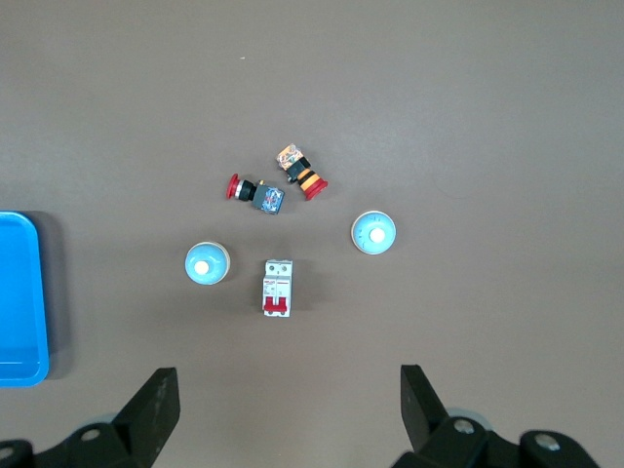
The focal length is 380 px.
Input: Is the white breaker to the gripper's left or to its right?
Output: left
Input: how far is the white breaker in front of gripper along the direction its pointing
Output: about 360 millimeters
